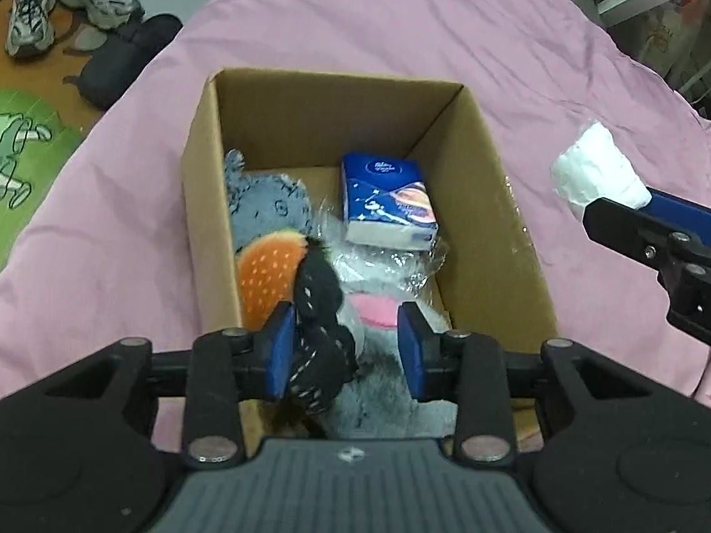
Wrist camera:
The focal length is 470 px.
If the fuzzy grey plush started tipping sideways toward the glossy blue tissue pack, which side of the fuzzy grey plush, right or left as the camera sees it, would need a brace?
Right
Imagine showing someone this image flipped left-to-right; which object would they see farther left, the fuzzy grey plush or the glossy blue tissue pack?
The glossy blue tissue pack
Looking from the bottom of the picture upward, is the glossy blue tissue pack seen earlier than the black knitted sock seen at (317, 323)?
No
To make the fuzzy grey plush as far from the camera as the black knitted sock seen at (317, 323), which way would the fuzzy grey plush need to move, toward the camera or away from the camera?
Toward the camera
